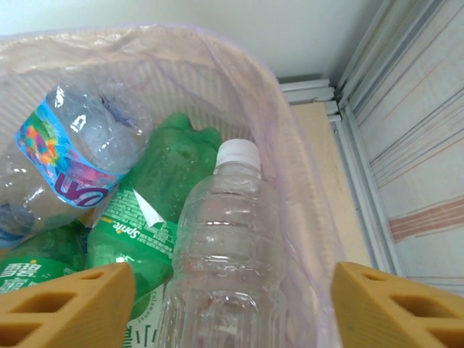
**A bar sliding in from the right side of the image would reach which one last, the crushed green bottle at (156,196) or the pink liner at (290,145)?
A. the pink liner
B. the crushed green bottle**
B

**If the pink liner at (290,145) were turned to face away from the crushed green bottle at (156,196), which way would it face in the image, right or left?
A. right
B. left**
A

